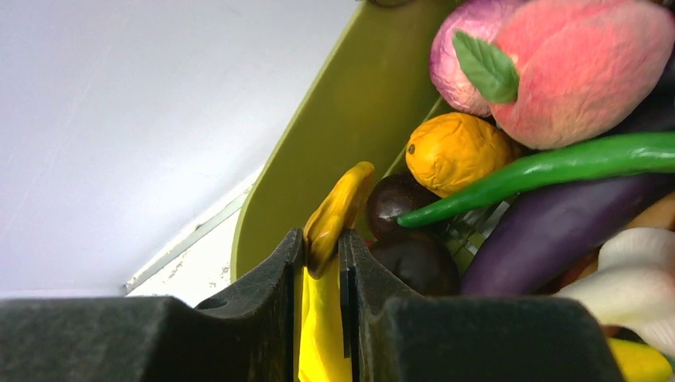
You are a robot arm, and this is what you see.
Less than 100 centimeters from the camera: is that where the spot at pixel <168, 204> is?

Yep

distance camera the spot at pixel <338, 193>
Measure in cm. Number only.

14.4

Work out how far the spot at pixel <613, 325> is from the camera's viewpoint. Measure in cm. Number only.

16.8

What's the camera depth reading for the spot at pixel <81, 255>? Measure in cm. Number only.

62.1

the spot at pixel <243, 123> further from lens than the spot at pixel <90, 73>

Yep

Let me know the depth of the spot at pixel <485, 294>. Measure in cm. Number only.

20.1

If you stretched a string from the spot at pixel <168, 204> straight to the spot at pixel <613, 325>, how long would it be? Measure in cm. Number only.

56.2

